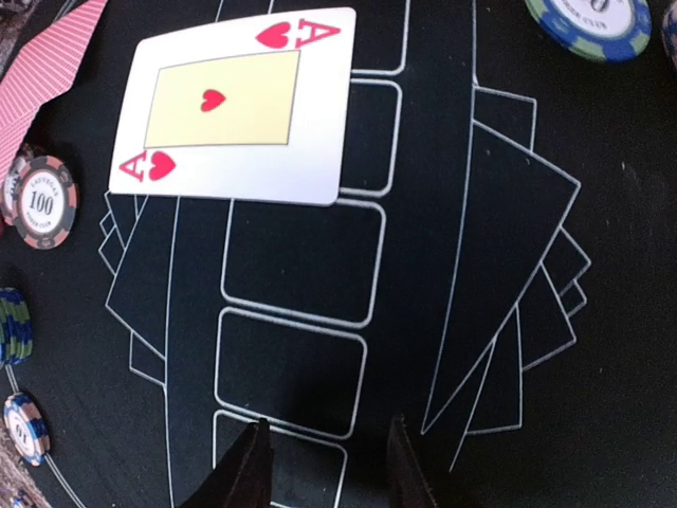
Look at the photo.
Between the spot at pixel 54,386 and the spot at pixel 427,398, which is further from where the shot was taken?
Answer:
spot at pixel 54,386
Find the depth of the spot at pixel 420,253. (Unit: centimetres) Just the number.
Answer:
9.2
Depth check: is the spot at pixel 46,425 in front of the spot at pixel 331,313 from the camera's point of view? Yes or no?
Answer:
no
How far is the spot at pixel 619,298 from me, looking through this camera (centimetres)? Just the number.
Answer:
7.8
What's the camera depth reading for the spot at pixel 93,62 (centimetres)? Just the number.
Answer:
12.2
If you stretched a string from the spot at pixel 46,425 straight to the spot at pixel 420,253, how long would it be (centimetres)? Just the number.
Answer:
20.4
